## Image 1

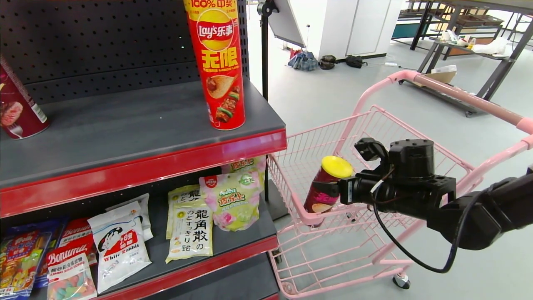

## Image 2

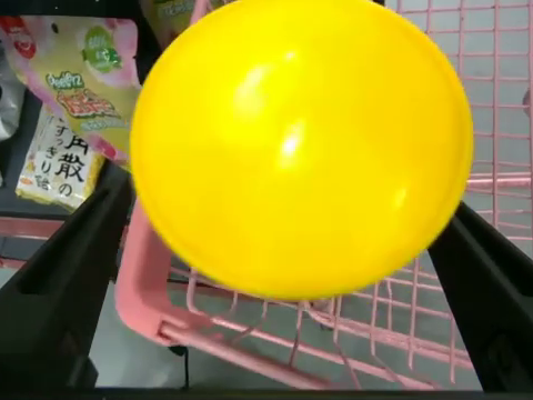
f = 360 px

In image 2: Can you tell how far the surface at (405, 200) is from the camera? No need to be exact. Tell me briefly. 7 centimetres from the camera.
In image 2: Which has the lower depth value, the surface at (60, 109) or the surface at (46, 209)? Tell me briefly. The surface at (60, 109), by the look of it.
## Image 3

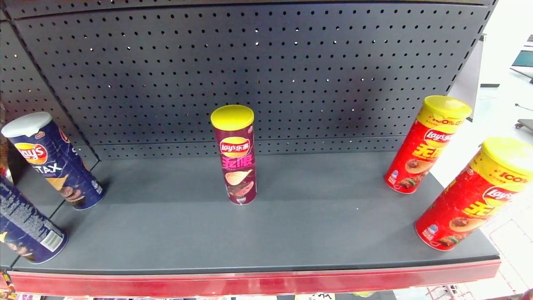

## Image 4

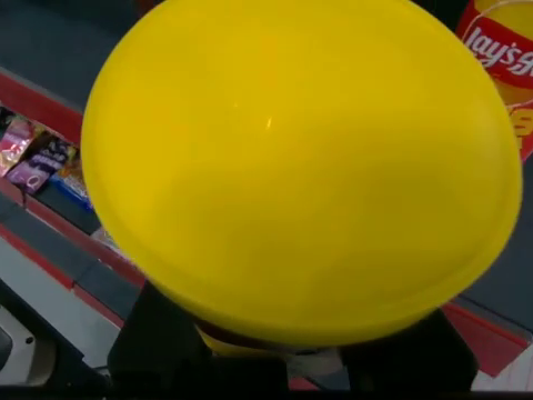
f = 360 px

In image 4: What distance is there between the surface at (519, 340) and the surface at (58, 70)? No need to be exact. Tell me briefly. Best guess: 52 centimetres.
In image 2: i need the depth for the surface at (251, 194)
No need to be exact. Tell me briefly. About 7 centimetres from the camera.
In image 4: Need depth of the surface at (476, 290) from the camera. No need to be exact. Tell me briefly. Approximately 26 centimetres.
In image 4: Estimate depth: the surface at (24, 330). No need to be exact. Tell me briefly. Roughly 36 centimetres from the viewpoint.
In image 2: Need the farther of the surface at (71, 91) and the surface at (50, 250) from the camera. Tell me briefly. It's the surface at (71, 91).
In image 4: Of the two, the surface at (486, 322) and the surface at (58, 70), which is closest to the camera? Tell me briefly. The closer one is the surface at (486, 322).
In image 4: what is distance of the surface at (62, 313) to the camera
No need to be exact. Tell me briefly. I'd estimate 110 centimetres.
